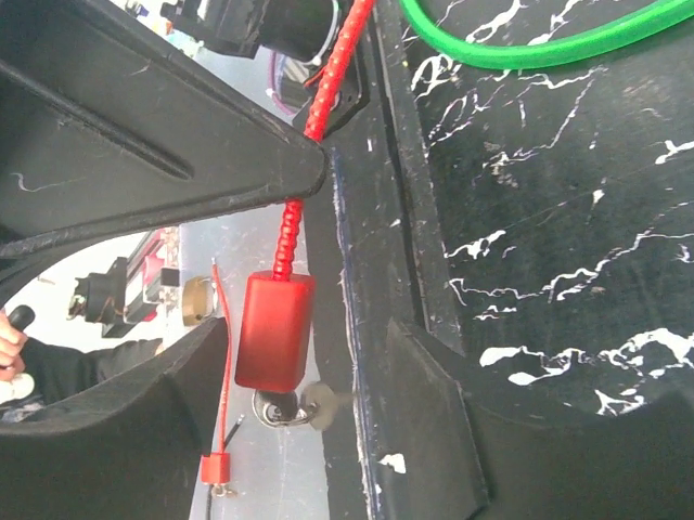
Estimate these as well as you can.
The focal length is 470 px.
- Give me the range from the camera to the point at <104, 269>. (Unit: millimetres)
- The point at <104, 269> sits about 1024 mm away.
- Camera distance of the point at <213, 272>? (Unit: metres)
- 0.633 m from the camera.
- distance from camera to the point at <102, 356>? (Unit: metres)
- Looks like 1.014 m.
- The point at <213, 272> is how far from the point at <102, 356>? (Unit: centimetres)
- Around 56.5 cm, point to point.
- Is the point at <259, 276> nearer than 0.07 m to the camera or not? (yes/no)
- no
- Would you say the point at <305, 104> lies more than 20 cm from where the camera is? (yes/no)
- yes
